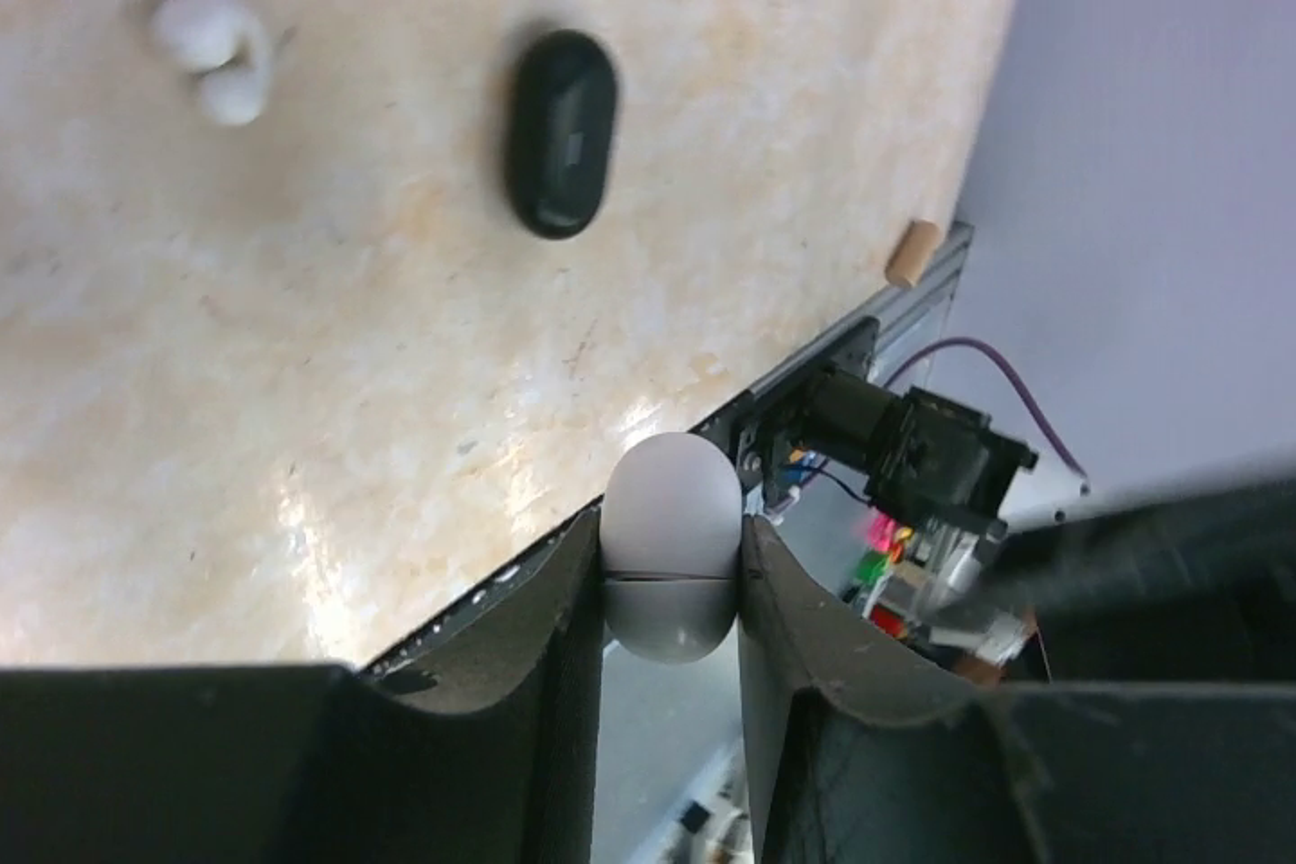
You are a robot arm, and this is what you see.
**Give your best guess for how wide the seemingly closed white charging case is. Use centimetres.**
2 cm

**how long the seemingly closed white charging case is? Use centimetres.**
4 cm

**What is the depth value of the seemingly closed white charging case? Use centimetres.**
12 cm

